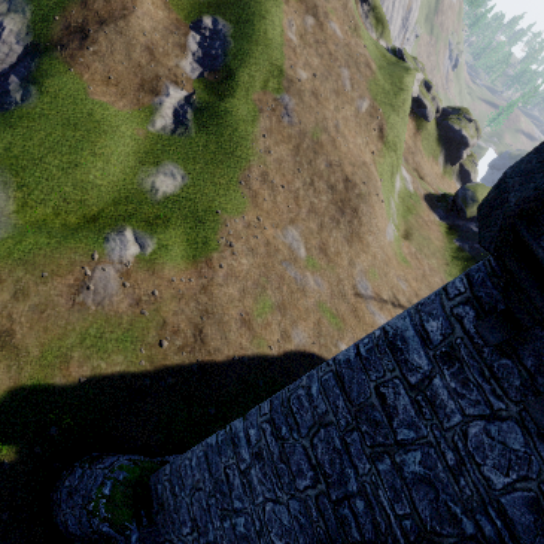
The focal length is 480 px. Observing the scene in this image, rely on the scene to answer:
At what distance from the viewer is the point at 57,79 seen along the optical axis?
24106 mm

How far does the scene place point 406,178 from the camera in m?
45.7

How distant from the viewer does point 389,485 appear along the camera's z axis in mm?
7988

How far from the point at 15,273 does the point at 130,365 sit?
5936 mm

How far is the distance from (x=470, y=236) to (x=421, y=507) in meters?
38.3

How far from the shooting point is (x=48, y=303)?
718 inches

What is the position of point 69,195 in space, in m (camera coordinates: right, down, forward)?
(-9.96, -3.74, 22.04)

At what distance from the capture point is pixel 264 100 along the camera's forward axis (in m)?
30.4

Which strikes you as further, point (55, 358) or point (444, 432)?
point (55, 358)

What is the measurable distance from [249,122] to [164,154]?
6.12m

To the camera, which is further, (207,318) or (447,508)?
(207,318)

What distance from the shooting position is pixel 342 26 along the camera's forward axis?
1537 inches

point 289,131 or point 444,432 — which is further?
point 289,131

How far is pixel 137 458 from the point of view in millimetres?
14875

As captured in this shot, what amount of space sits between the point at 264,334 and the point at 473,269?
16.2m

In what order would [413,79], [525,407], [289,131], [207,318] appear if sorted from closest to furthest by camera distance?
[525,407] < [207,318] < [289,131] < [413,79]

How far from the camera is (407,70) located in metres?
41.9

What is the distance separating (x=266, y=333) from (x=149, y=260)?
6.31 m

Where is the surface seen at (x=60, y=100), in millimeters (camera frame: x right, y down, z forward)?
(-11400, -9238, 23483)

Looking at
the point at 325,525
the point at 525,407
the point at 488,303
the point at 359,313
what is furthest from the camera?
the point at 359,313

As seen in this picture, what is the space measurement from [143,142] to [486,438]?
23200 mm

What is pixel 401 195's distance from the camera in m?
42.1

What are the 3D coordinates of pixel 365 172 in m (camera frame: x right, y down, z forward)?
(6.21, -6.93, 32.74)
